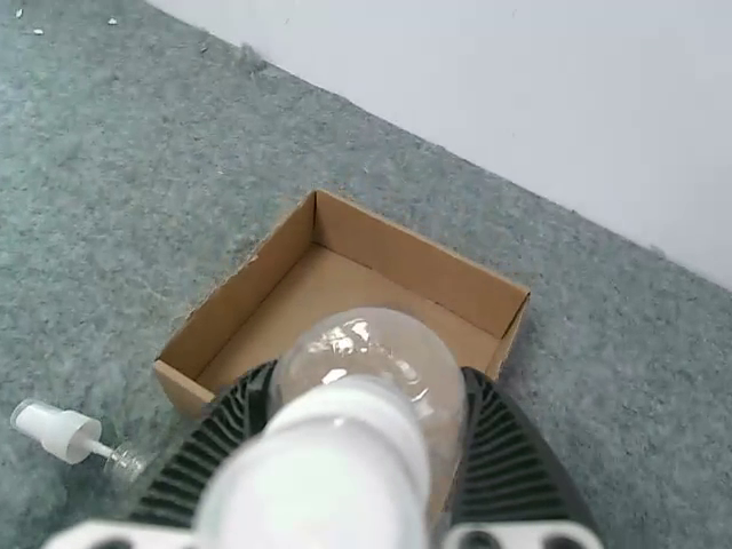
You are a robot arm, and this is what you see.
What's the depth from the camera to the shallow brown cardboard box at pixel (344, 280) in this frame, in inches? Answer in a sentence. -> The shallow brown cardboard box at pixel (344, 280) sits 14.5 in from the camera.
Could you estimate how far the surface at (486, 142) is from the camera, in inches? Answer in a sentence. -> The camera sees the surface at (486, 142) at a depth of 17.5 in.
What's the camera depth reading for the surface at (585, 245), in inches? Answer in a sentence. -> The estimated depth of the surface at (585, 245) from the camera is 15.9 in.
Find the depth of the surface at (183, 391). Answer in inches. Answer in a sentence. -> The scene depth at the surface at (183, 391) is 10.3 in.
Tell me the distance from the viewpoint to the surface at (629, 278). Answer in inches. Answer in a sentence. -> The range from the camera to the surface at (629, 278) is 15.2 in.
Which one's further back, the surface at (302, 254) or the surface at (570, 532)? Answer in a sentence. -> Comparing the surface at (570, 532) and the surface at (302, 254), the more distant object is the surface at (302, 254).
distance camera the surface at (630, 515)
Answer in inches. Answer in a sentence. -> In camera coordinates, the surface at (630, 515) has a depth of 11.3 in.
